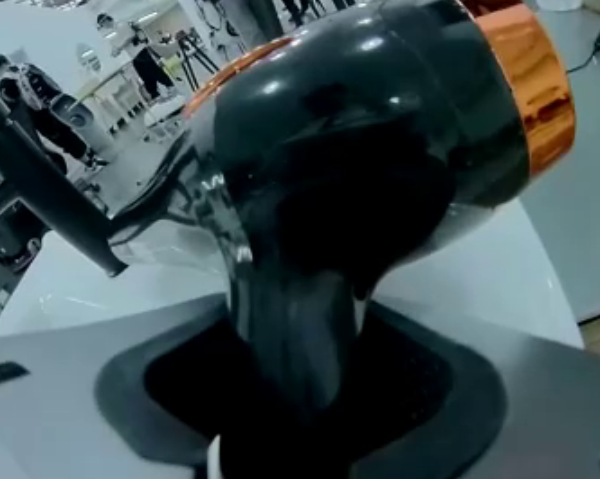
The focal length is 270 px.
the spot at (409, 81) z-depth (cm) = 5.5
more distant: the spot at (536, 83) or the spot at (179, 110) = spot at (179, 110)
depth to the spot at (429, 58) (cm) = 5.3
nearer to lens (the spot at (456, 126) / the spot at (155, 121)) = spot at (456, 126)
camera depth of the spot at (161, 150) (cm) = 197.2
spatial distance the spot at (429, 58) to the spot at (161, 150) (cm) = 234.1
